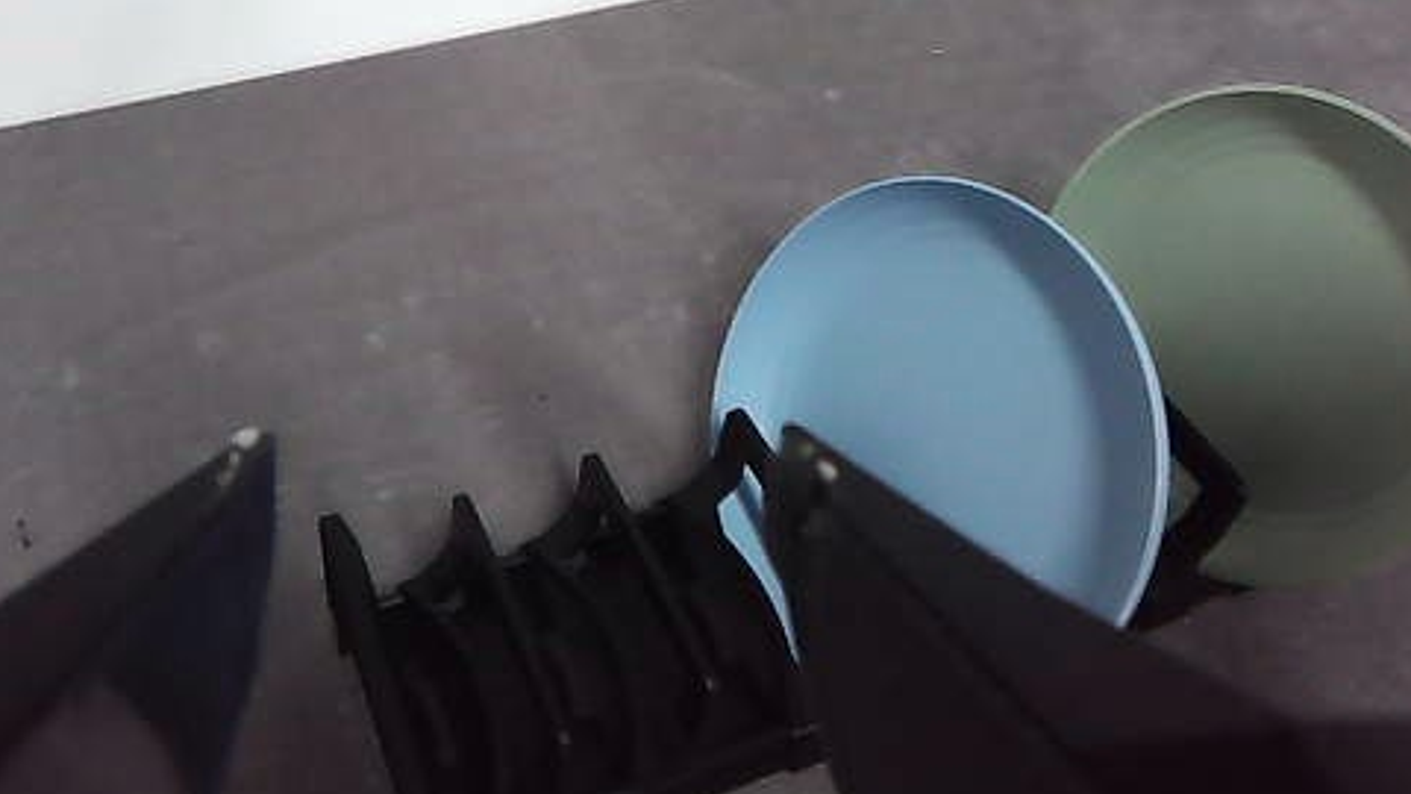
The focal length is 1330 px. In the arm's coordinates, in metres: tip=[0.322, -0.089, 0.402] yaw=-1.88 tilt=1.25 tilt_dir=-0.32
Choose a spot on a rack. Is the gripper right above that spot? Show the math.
Rack: at (562, 677)
Spot straight below the gripper: below the picture
Gap right in the picture ≈ 0.019 m
Gap up in the picture ≈ 0.199 m
Picture right, in the arm's axes = (cos(yaw), sin(yaw)) = (cos(-1.88), sin(-1.88)) = (-0.304, -0.953)
Picture up, in the arm's axes = (-sin(yaw), cos(yaw)) = (0.953, -0.304)
Move = gap right × picture right + gap up × picture up = 0.019 × (-0.304, -0.953) + 0.199 × (0.953, -0.304) = (0.184, -0.079) m
Goal = tip + move = (0.322, -0.089) + (0.184, -0.079) = (0.506, -0.168) m
Distance to move = √(0.184² + (-0.079)²) = 0.200 m
Lined up (within 0.02 m)? 0.200 ≥ 0.02, so no
